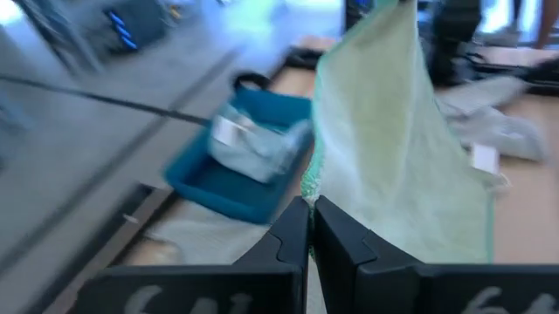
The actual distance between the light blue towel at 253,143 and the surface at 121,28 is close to 331.2 cm.
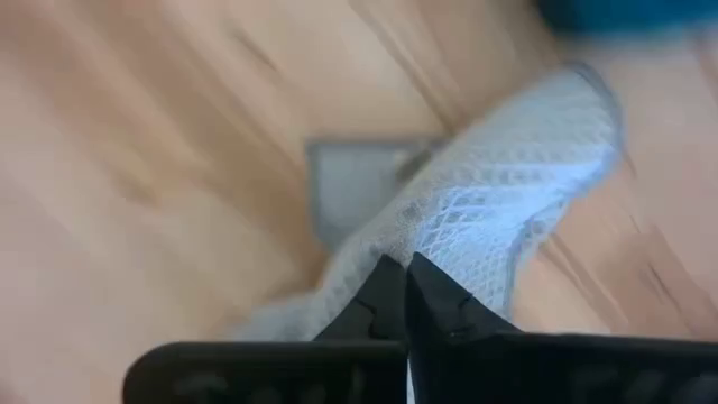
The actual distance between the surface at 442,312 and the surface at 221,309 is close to 17.3 cm.
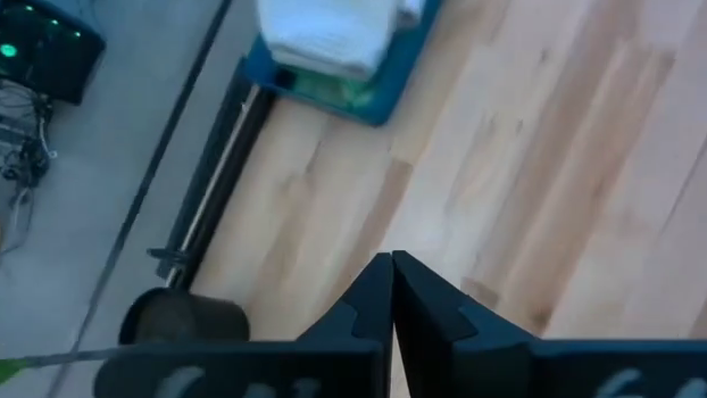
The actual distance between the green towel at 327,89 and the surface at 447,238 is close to 22.2 cm.
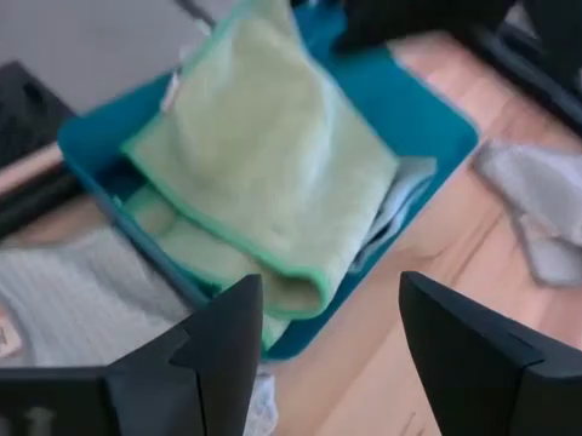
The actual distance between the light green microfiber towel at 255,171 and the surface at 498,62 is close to 39.3 cm.
